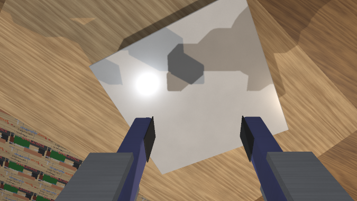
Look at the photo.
wrist-cam TCP alignment to the box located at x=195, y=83 (cm):
0.1 to the left / 1.5 up
the box depth along approach from the gripper tips (cm):
5.7
